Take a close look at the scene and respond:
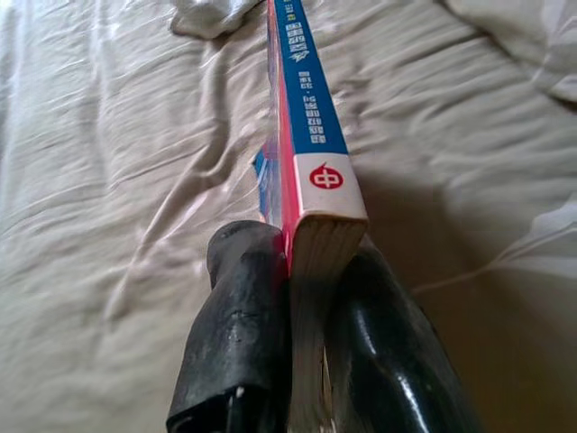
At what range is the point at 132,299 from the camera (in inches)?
11.60

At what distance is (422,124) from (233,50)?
231 millimetres

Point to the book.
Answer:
(306, 135)

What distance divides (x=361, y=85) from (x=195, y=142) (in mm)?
166

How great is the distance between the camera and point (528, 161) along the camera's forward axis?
0.230 meters

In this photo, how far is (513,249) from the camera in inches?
8.24

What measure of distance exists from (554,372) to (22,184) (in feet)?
1.665

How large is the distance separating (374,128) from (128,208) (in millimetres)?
237

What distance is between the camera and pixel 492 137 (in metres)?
0.248

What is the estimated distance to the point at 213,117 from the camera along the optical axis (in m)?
0.361

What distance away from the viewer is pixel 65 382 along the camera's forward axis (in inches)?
11.14

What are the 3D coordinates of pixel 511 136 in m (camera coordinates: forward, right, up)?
(0.242, 0.157, 0.053)

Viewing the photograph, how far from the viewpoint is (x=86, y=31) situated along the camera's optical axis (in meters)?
0.512

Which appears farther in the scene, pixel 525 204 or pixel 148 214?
pixel 148 214

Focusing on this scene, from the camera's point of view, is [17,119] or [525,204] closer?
[525,204]

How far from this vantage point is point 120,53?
0.462 metres

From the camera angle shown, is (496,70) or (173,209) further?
(173,209)

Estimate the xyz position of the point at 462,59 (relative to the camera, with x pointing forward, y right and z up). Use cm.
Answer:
(28.4, 14.4, 12.3)
